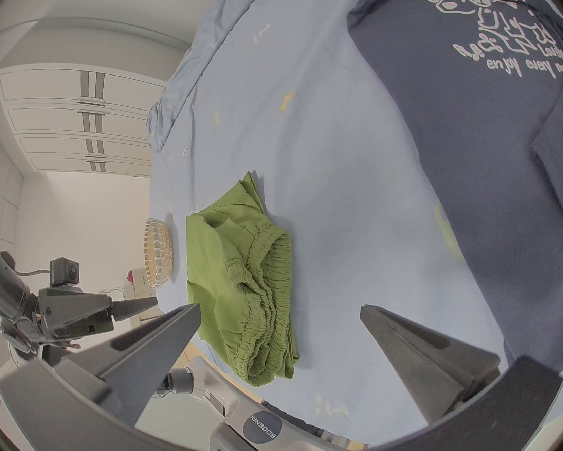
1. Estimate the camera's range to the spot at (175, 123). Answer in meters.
About 0.631 m from the camera.
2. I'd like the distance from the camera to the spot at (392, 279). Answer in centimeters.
It's 12.3 cm away.
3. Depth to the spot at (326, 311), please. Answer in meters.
Somewhere near 0.164 m.
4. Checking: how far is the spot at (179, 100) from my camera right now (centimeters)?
Roughly 57.0 cm from the viewpoint.
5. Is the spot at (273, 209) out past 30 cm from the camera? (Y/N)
N.
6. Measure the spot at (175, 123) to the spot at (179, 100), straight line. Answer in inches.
About 4.0 in apart.
